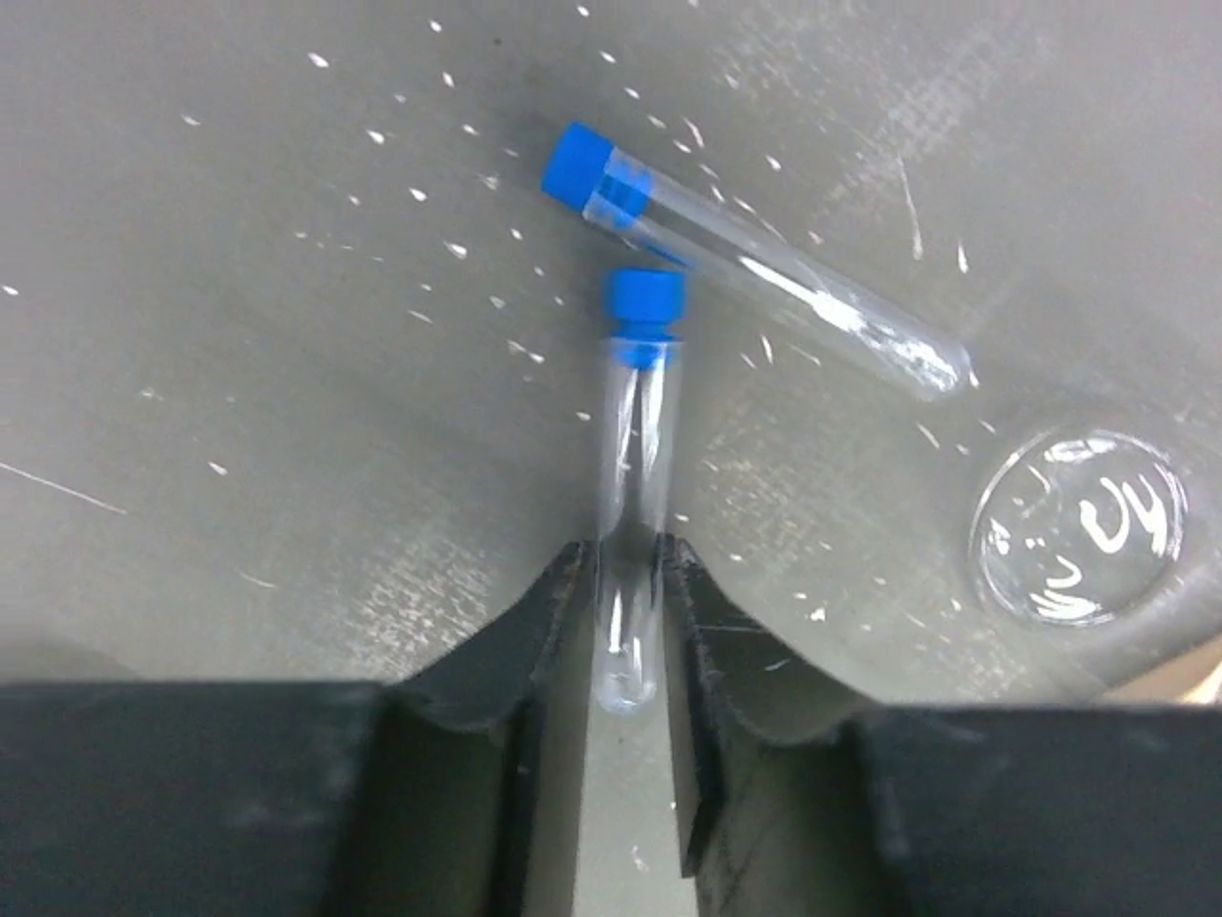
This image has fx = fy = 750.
- How big is the blue cap at (575, 170) along its longest side, in metres?
- 0.013 meters
- Range to the blue cap at (575, 170)?
A) 0.031 meters B) 0.126 meters C) 0.062 meters
- B
